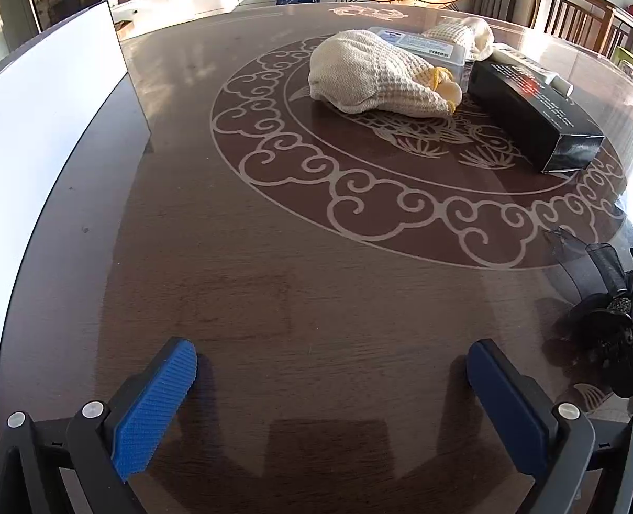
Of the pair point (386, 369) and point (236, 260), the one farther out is point (236, 260).
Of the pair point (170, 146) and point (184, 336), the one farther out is point (170, 146).
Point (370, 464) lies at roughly 8.9 cm from the camera.
